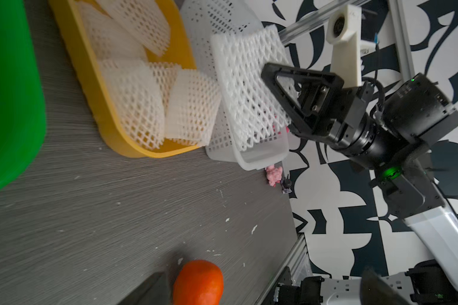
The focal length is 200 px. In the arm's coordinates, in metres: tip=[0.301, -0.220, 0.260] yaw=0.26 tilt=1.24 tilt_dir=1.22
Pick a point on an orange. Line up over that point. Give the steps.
Orange: pixel (199, 284)
Going straight down, the gripper lands at: (63, 274)
Offset right in the picture ~ 0.136 m
Offset up in the picture ~ -0.013 m
Picture right, in the arm's axes = (cos(yaw), sin(yaw)) = (cos(0.26), sin(0.26)) = (0.966, 0.257)
Picture up, in the arm's axes = (-sin(yaw), cos(yaw)) = (-0.257, 0.966)
Move = offset right * picture right + offset up * picture up = 0.136 * (0.966, 0.257) + (-0.013) * (-0.257, 0.966) = (0.135, 0.022) m
Goal = tip + move = (0.301, -0.220) + (0.135, 0.022) = (0.436, -0.198) m
Distance to move = sqrt(0.135**2 + 0.022**2) = 0.137 m
Lined up before the move (within 0.02 m)? 0.137 >= 0.02, so no
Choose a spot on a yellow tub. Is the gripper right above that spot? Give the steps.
Yellow tub: pixel (179, 52)
Going straight down, the gripper lands at: (63, 274)
Offset right in the picture ~ 0.033 m
Offset up in the picture ~ 0.309 m
Picture right, in the arm's axes = (cos(yaw), sin(yaw)) = (cos(0.26), sin(0.26)) = (0.966, 0.257)
Picture up, in the arm's axes = (-sin(yaw), cos(yaw)) = (-0.257, 0.966)
Move = offset right * picture right + offset up * picture up = 0.033 * (0.966, 0.257) + 0.309 * (-0.257, 0.966) = (-0.048, 0.307) m
Goal = tip + move = (0.301, -0.220) + (-0.048, 0.307) = (0.253, 0.087) m
Distance to move = sqrt((-0.048)**2 + 0.307**2) = 0.311 m
Lined up (within 0.02 m)? 0.311 >= 0.02, so no
